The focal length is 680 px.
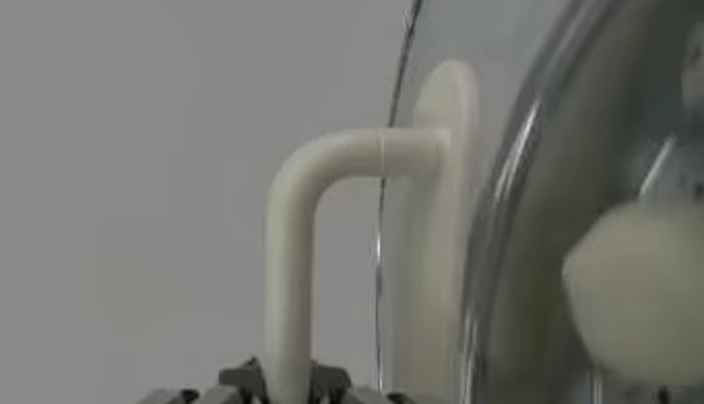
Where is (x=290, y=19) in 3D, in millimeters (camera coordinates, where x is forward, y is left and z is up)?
(502, 47, 135)

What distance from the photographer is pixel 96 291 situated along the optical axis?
1.653ft

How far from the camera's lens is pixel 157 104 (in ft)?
1.618

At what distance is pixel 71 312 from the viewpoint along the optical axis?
0.502 m

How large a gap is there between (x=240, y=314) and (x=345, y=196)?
0.124 m

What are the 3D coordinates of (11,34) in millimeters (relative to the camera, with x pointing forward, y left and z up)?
(466, 248, 123)

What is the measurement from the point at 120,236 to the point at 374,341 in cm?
21.5

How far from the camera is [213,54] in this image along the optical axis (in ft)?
1.627

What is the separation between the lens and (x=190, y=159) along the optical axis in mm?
504

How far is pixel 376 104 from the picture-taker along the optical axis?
0.522m

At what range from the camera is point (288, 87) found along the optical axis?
0.510 metres

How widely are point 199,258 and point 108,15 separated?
0.636 ft

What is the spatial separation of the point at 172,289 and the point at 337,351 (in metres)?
0.141

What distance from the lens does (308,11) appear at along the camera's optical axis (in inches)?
19.85
